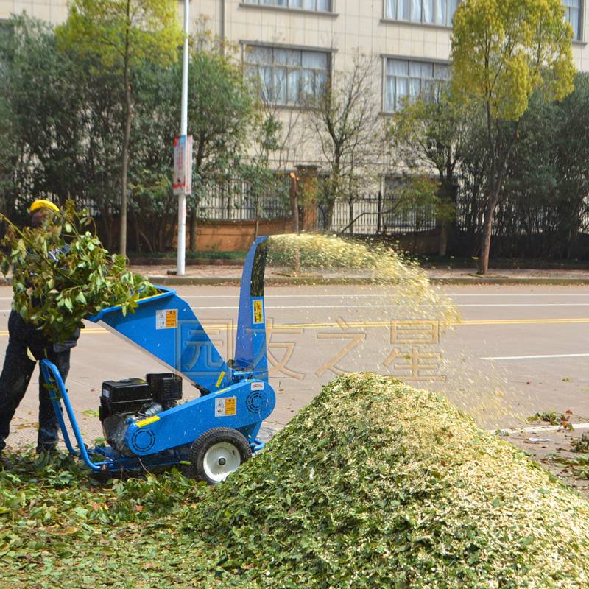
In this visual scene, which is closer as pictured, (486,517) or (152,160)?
(486,517)

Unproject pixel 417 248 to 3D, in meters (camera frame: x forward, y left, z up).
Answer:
(29.80, -4.43, 1.65)

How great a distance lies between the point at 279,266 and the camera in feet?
79.3

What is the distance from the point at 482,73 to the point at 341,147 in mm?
7142

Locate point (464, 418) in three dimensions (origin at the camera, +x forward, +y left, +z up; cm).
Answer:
(466, -96, -70)

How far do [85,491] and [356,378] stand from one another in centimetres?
173

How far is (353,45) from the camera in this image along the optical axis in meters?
32.6

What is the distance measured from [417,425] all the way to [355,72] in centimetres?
2791

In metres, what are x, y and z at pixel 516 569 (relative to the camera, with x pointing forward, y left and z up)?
(3.36, -0.90, -1.12)

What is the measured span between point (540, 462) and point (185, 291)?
13.6 meters

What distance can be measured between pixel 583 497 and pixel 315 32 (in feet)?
96.5

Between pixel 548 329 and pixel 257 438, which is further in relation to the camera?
pixel 548 329

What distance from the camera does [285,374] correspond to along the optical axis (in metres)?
9.20

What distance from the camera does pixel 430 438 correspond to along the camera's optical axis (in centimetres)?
408

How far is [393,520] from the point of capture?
3662mm

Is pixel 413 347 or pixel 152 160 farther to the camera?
pixel 152 160

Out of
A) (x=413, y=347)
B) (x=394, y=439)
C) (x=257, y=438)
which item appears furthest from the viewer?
(x=413, y=347)

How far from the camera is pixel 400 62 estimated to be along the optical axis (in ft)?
111

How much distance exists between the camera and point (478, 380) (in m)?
9.25

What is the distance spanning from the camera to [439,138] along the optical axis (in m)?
28.2

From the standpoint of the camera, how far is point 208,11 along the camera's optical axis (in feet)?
99.5

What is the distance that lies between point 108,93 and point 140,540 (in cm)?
2172

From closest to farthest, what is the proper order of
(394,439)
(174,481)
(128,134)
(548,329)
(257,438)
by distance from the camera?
(394,439) < (174,481) < (257,438) < (548,329) < (128,134)
